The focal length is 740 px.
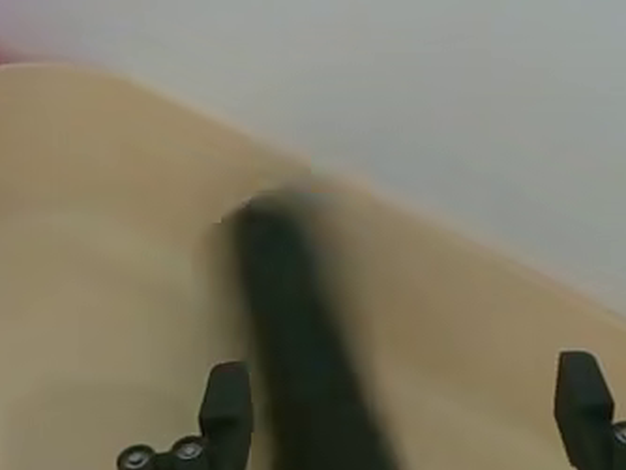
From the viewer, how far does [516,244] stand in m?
0.285

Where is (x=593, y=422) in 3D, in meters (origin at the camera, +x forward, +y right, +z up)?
(0.153, 0.060, -0.040)

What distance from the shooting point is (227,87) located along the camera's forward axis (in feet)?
1.007

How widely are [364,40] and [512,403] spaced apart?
168 mm

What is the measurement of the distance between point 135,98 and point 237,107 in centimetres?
4.2

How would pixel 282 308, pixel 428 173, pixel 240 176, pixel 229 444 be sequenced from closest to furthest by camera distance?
pixel 229 444
pixel 282 308
pixel 428 173
pixel 240 176

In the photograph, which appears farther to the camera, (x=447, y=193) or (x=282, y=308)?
(x=447, y=193)

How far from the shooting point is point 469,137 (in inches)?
10.72

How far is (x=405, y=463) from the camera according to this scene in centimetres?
30.1

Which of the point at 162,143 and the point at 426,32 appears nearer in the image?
the point at 426,32

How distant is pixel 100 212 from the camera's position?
13.46 inches

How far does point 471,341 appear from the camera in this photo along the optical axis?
312 millimetres

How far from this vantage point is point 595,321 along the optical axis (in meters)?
0.285

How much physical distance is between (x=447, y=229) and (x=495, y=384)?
76mm

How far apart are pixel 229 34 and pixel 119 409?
15.0 cm

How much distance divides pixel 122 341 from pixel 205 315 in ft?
0.123

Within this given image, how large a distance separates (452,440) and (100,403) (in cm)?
14.6

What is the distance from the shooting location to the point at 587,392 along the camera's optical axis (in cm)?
15.8

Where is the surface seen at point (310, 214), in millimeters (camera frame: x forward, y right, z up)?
(306, -1, 9)

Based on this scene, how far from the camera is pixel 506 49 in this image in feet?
0.813

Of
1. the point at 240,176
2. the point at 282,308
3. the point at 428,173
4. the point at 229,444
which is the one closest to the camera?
the point at 229,444

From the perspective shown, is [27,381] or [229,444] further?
[27,381]

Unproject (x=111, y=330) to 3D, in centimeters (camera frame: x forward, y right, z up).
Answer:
(30.4, -8.0, -3.8)
